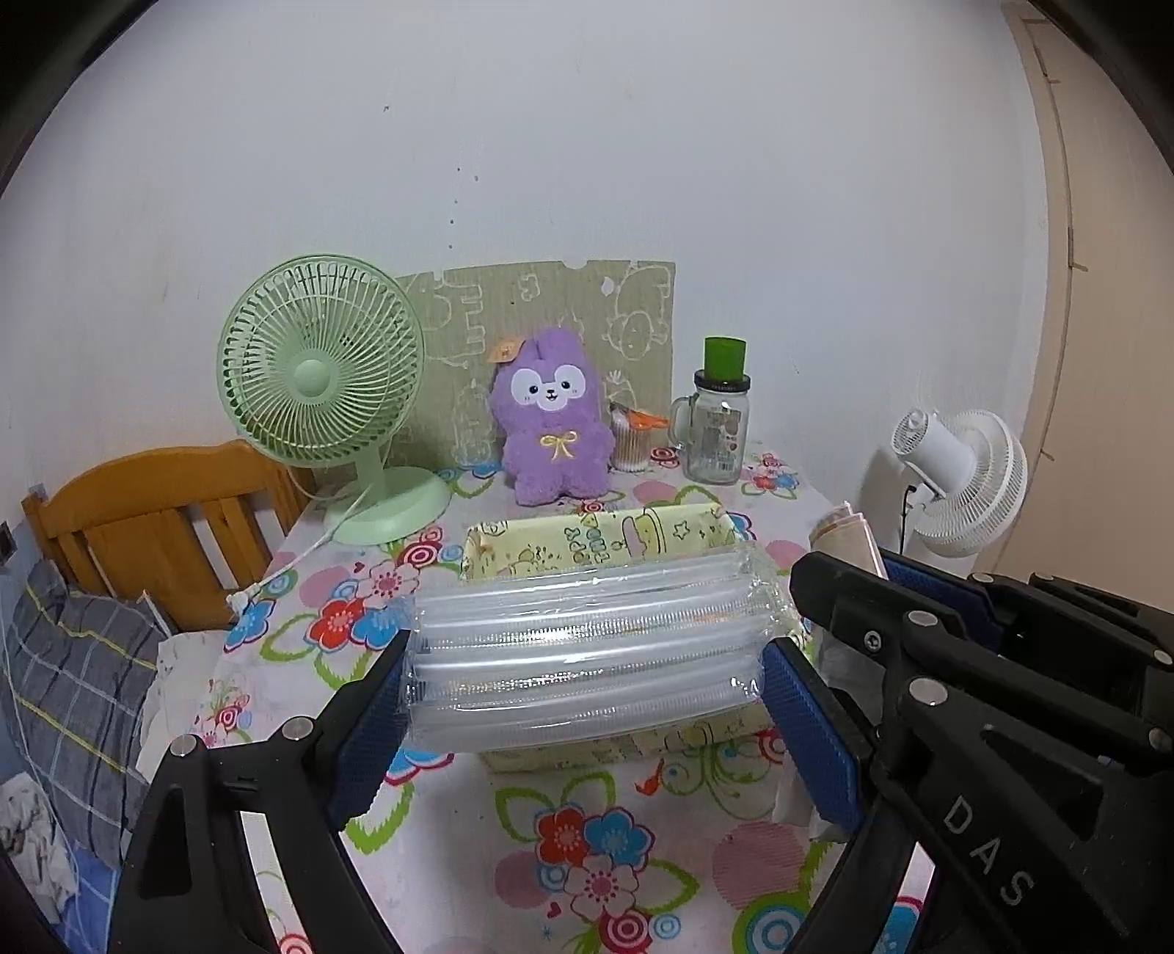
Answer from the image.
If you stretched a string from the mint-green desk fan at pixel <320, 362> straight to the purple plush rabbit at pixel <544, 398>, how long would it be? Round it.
26 centimetres

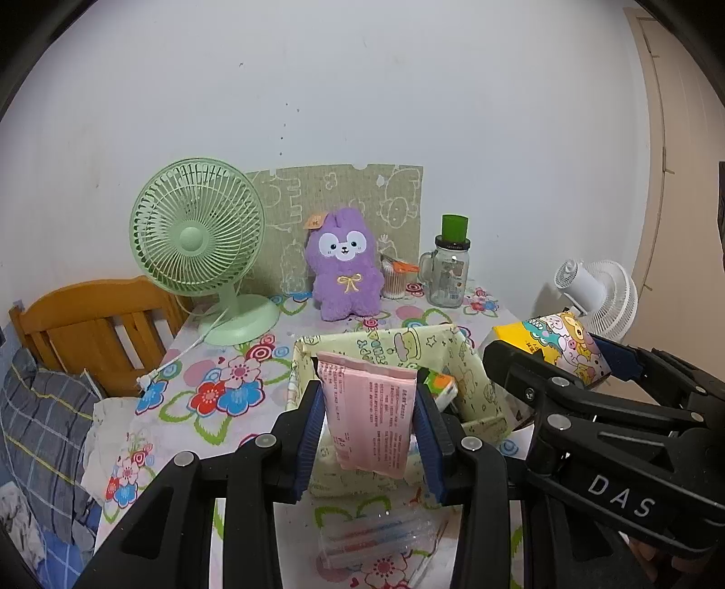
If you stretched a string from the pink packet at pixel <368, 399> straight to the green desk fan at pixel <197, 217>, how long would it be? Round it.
34 centimetres

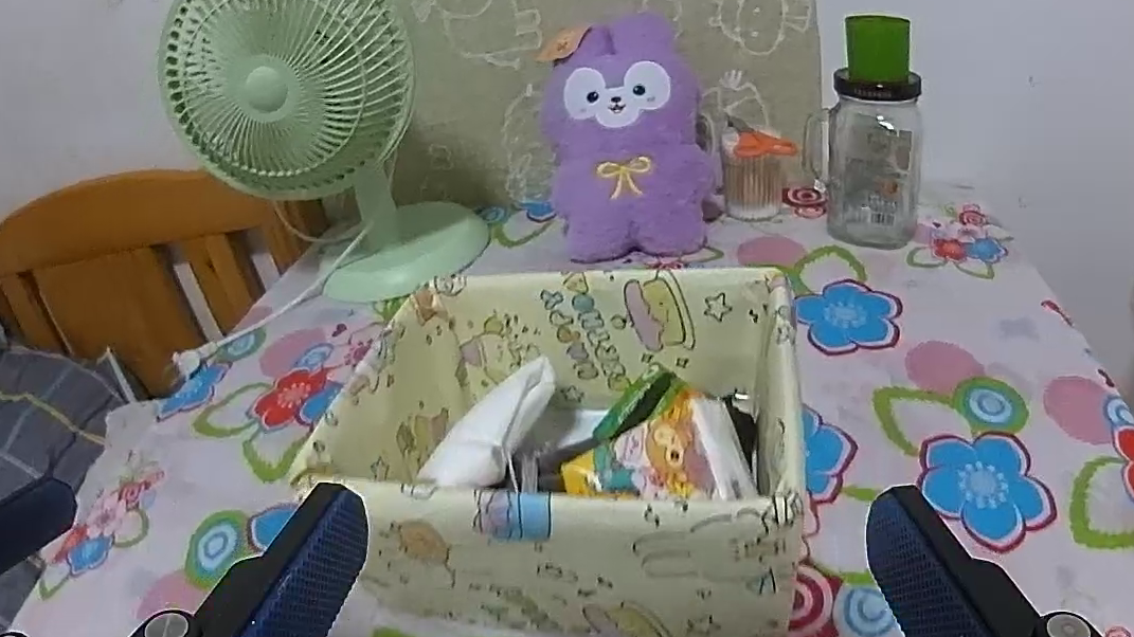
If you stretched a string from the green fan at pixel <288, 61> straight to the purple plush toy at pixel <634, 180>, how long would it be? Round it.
28 centimetres

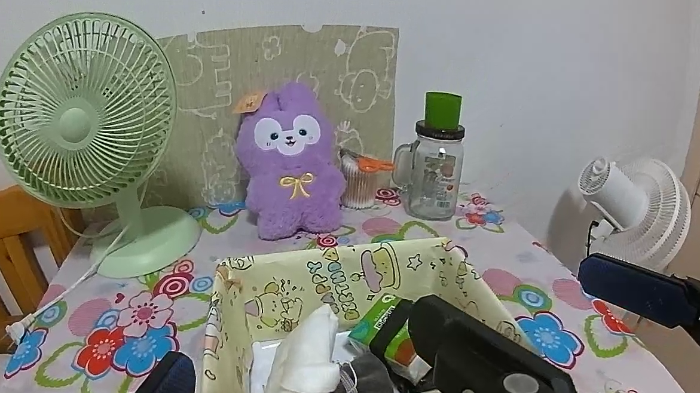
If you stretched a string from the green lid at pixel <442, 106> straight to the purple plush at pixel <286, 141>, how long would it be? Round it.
22 centimetres

